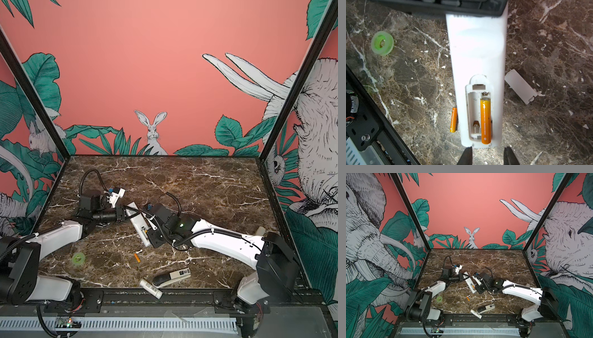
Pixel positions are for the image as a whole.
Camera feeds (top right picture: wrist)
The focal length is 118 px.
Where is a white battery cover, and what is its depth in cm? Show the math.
Location: (520, 86)
Endpoints: (507, 73), (533, 100)
Apparent size = √((533 − 507)² + (100 − 73)²) = 37 px
Real size ≈ 6.2 cm
Distance from the camera = focal length × real size ÷ apparent size = 118 × 6.2 ÷ 37 = 19.8 cm
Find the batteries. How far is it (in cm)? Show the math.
Location: (486, 121)
Endpoints: (485, 98), (486, 144)
Apparent size = √((486 − 485)² + (144 − 98)²) = 46 px
Real size ≈ 4.7 cm
Distance from the camera = focal length × real size ÷ apparent size = 118 × 4.7 ÷ 46 = 12.1 cm
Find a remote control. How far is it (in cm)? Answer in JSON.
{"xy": [476, 50], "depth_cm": 9.8}
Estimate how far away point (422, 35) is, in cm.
26.1
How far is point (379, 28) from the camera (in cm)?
28.7
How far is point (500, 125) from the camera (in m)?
0.12
